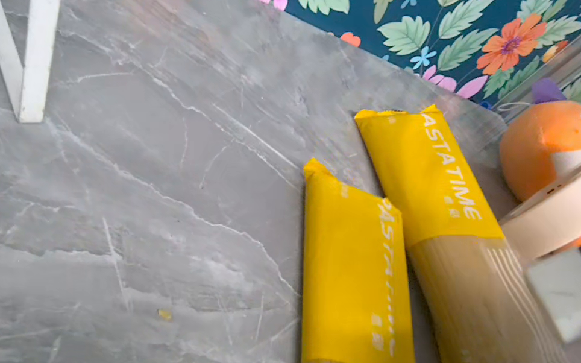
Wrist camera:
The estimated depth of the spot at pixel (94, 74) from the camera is 26.1 cm.
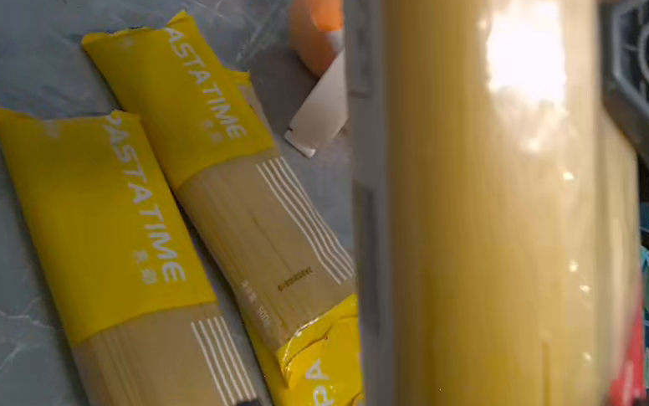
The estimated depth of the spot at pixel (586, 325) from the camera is 8.4 cm.
